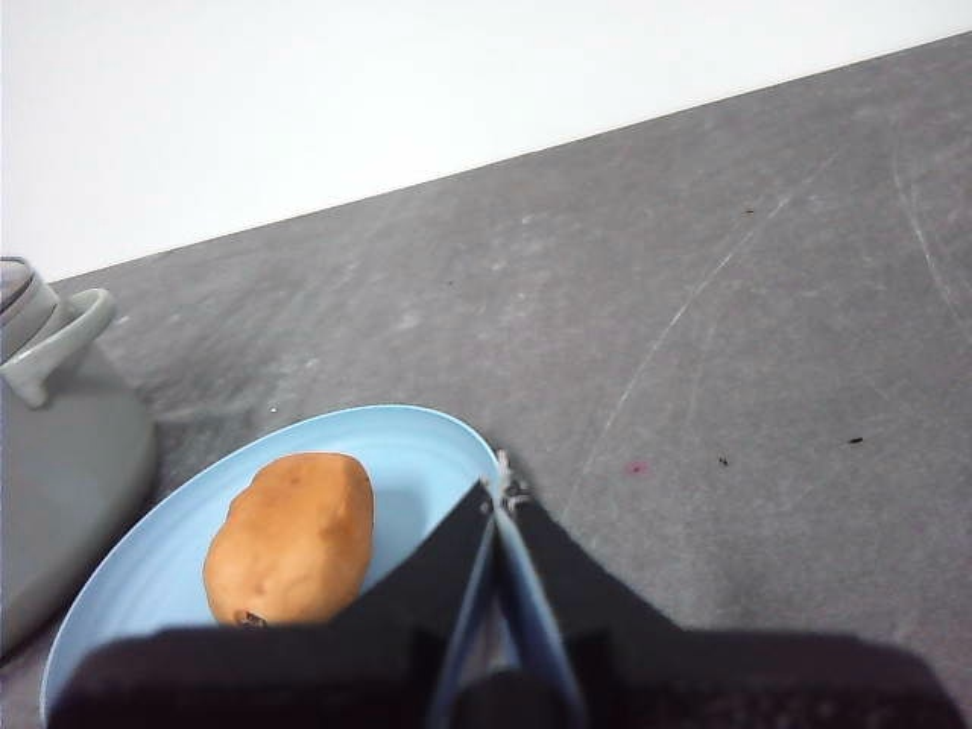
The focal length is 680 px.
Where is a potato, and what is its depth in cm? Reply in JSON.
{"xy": [293, 536], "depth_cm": 25.4}
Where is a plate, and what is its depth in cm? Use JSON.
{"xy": [426, 447], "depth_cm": 35.1}
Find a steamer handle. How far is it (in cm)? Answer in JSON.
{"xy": [53, 342], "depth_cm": 30.9}
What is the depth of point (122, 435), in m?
0.36
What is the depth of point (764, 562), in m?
0.25
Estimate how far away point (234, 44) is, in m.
0.72
